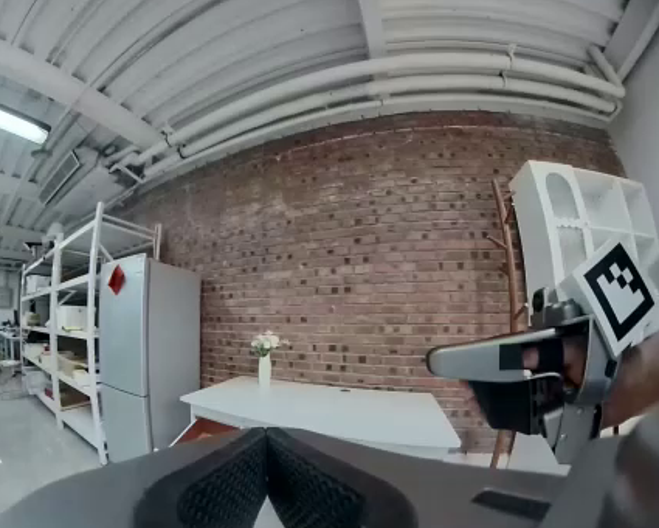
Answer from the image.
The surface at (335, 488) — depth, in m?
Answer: 0.05 m.
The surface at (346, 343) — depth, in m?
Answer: 1.37 m.
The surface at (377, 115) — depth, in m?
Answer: 1.70 m.
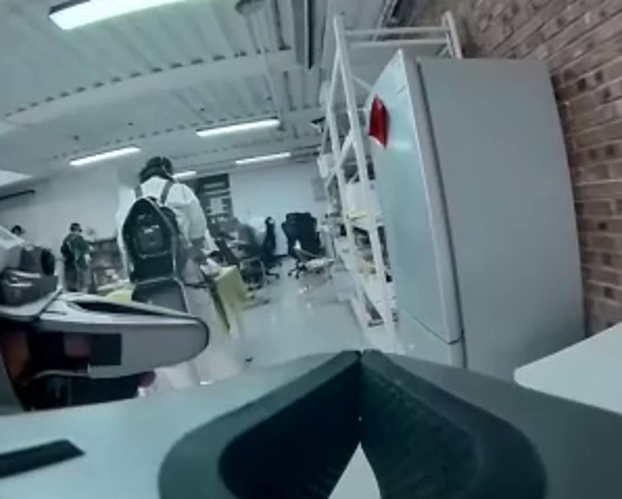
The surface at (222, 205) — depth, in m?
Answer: 3.93 m.
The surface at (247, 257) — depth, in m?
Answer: 3.98 m.
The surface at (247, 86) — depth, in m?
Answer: 3.43 m.
